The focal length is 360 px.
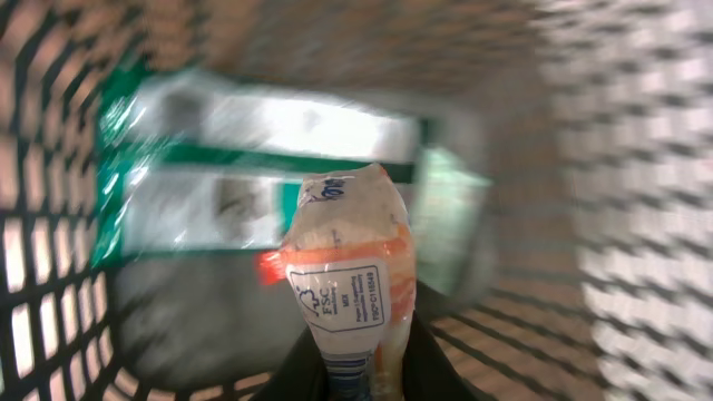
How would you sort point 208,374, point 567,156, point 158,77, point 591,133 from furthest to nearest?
point 567,156 → point 591,133 → point 208,374 → point 158,77

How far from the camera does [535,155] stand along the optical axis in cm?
35.1

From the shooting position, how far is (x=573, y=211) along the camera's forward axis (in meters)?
0.324

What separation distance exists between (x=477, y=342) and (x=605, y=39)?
267mm

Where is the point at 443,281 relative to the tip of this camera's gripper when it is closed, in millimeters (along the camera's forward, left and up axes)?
(264, -85, -46)

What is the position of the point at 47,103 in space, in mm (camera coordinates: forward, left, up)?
(174, 152, 48)

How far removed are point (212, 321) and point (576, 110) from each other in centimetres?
34.2

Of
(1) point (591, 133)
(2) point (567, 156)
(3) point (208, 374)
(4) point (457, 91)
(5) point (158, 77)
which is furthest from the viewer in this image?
(4) point (457, 91)

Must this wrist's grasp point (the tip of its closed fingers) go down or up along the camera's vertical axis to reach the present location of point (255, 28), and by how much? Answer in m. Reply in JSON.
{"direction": "up", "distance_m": 0.142}

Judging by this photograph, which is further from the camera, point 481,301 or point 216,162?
point 481,301

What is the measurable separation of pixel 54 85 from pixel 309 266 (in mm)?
198

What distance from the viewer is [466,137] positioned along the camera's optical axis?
14.99 inches

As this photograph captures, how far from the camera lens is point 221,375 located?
27.3cm

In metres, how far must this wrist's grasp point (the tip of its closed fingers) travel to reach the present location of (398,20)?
0.208

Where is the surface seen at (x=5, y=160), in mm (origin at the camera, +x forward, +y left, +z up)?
(146, 145, 16)

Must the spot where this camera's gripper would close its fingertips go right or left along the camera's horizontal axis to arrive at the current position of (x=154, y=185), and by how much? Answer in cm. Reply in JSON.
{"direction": "left", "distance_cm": 14.0}

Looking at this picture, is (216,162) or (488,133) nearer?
(216,162)

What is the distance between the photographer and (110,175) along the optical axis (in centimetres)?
23.3

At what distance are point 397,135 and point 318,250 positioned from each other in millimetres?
299

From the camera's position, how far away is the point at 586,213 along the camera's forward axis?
31.3cm

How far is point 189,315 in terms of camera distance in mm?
271

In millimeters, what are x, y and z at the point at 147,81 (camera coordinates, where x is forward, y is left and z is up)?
(240, 142, 80)

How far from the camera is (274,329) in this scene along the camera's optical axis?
297 mm

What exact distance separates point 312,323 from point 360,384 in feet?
0.051

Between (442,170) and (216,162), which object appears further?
(442,170)

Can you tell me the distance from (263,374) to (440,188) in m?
0.228

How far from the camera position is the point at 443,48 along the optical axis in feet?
0.919
